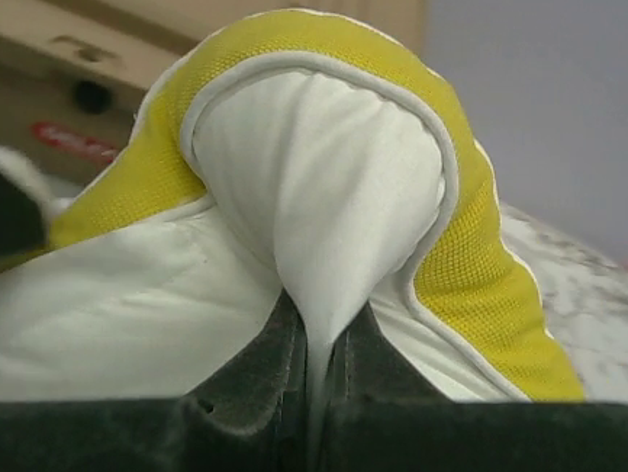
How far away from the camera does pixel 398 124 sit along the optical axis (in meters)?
0.131

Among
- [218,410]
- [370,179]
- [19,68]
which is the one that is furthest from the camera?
[19,68]

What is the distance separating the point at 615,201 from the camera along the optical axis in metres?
0.657

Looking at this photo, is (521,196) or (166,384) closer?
(166,384)

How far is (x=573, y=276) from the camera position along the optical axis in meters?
0.678

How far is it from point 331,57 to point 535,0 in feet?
1.518

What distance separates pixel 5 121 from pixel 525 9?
0.455 m

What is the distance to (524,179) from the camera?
26.52 inches

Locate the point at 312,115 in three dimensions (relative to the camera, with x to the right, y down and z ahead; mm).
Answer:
(0, -27, 129)

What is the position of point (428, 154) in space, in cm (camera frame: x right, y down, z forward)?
(2.7, -1.9, 13.3)

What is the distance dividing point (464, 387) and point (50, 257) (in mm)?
107

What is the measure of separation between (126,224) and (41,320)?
1.14 inches

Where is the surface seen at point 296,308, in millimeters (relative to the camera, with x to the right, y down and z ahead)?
(-4, 16, 126)

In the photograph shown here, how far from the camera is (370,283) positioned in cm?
12.1

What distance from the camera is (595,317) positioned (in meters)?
0.655

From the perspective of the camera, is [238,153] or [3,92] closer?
[238,153]

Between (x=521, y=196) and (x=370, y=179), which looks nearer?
(x=370, y=179)

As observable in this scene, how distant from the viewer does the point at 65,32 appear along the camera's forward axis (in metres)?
0.343

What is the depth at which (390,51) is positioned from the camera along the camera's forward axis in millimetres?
141

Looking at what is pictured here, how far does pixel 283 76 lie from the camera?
0.132m

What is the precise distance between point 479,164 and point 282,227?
0.056 m

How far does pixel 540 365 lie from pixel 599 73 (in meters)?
0.486

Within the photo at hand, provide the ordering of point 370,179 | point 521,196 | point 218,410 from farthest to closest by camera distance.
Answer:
point 521,196, point 370,179, point 218,410
